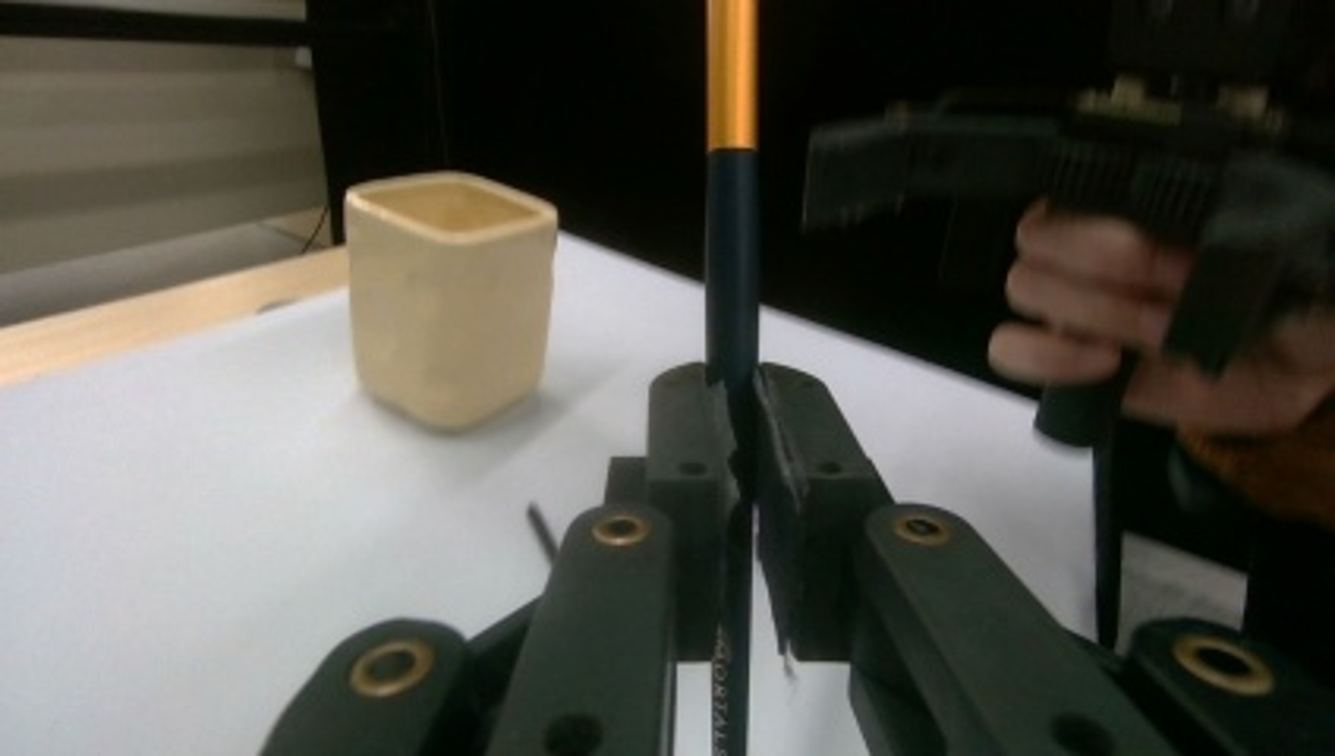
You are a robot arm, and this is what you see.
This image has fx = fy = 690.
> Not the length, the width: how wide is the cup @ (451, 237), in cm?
roughly 9.7 cm
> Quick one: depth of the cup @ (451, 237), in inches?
roughly 11.9 in
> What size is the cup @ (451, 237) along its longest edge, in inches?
roughly 5.5 in
